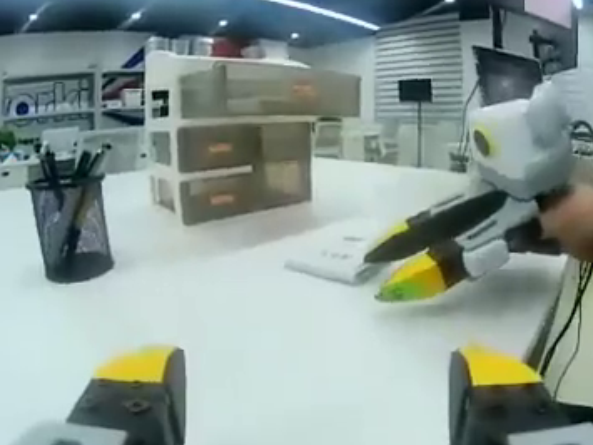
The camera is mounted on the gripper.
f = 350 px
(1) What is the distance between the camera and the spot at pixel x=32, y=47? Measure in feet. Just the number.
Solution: 11.7
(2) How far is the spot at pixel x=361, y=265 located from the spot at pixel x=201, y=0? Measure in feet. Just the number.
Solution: 16.6
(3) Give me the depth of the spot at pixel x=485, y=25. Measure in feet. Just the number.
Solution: 13.1
